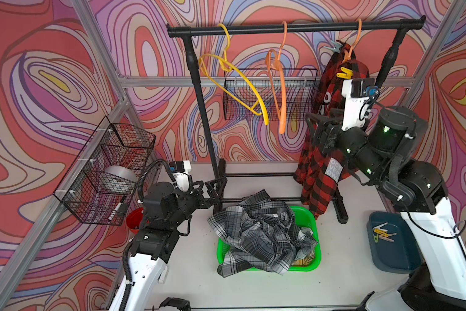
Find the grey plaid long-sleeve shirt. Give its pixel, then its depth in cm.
(261, 233), 76.9 cm
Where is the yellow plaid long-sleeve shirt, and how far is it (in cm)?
(301, 262), 83.8 cm
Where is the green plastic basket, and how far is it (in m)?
(305, 217), 0.922 m
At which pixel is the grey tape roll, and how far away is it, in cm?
(117, 177), 70.1 cm
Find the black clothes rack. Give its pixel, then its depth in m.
(185, 31), 0.578 m
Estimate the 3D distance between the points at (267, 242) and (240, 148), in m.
0.603
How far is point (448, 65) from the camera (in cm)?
78.3
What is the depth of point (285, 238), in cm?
81.1
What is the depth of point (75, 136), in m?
0.704
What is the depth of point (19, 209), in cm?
53.6
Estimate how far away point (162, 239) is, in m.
0.488
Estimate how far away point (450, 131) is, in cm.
76.3
